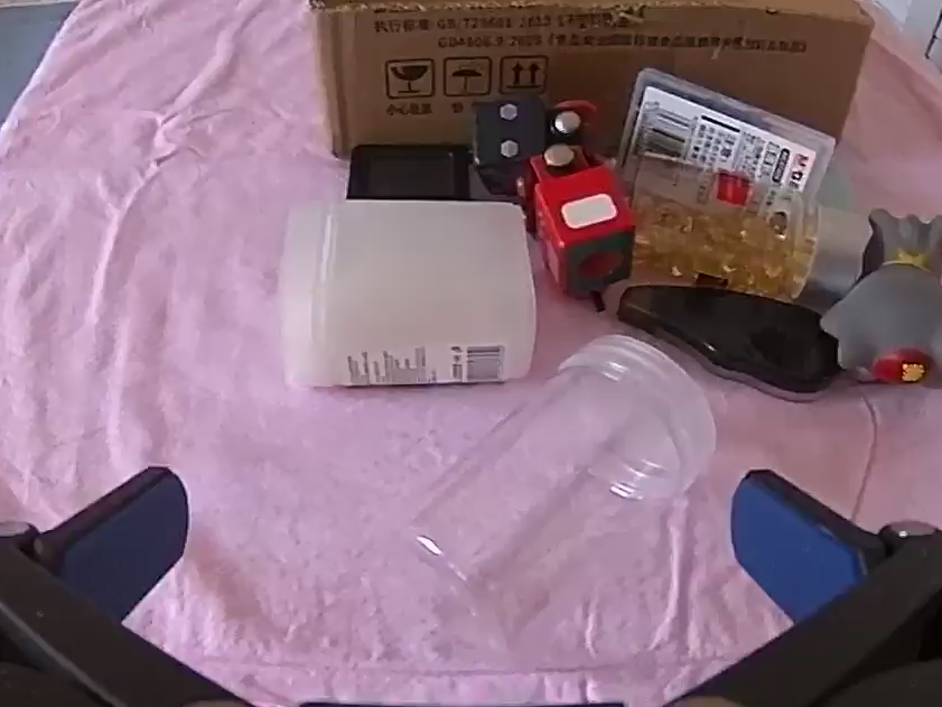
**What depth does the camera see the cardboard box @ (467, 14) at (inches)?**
Roughly 13.0 inches.

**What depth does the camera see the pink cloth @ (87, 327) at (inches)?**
Roughly 12.0 inches.

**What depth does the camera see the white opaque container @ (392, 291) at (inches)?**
Roughly 10.5 inches.

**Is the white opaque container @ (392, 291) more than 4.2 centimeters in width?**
Yes

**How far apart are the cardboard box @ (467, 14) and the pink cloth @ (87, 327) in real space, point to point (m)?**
That's roughly 0.197 meters.

